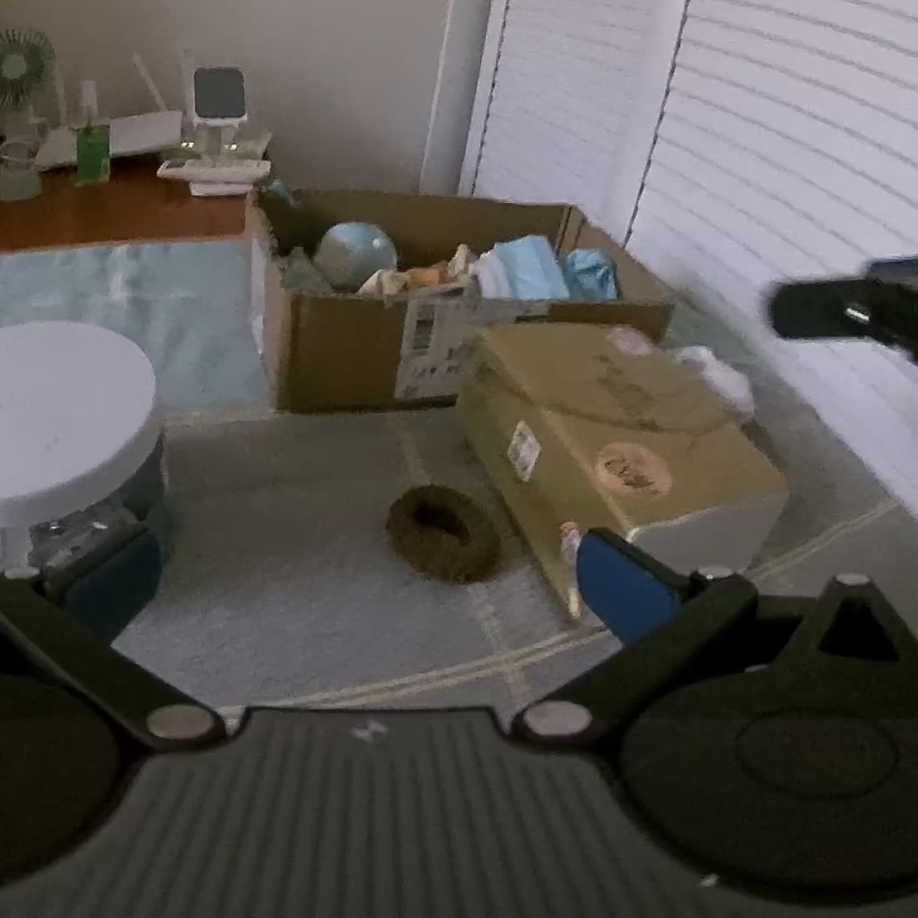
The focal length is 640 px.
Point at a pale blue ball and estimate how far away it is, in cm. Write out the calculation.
Location: (354, 251)
Opposite edges: (320, 271), (385, 235)
Size in the image = √((385 - 320)² + (271 - 235)²) = 74 px
True size ≈ 4.4 cm
Distance from the camera = focal length × true size / size in the image = 640 × 4.4 / 74 = 38.1 cm
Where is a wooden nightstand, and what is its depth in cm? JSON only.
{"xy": [129, 208], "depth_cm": 66.1}
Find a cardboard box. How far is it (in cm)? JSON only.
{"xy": [588, 429], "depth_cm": 23.1}
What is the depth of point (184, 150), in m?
0.783
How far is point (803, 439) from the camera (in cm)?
34.2
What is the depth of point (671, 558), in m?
0.210
